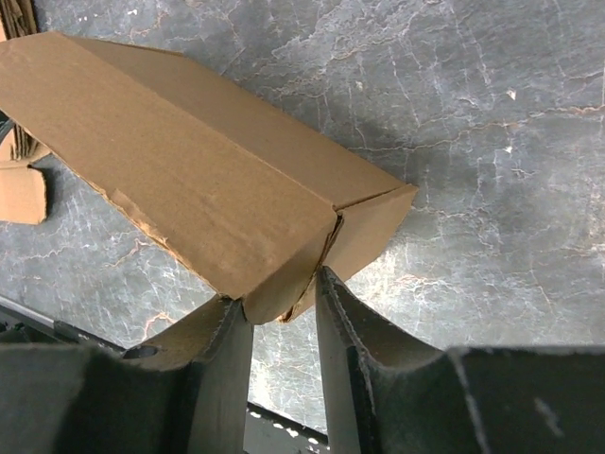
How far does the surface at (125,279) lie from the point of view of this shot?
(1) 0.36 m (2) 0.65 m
(1)
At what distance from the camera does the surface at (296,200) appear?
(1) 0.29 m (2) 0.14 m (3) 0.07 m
(2)
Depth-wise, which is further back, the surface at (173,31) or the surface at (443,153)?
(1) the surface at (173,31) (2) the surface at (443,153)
(1)
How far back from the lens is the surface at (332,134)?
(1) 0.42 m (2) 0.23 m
(2)
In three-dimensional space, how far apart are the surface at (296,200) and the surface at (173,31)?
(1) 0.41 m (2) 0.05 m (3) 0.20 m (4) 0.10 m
(3)
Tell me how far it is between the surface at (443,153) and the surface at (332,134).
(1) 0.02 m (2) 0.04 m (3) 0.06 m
(3)
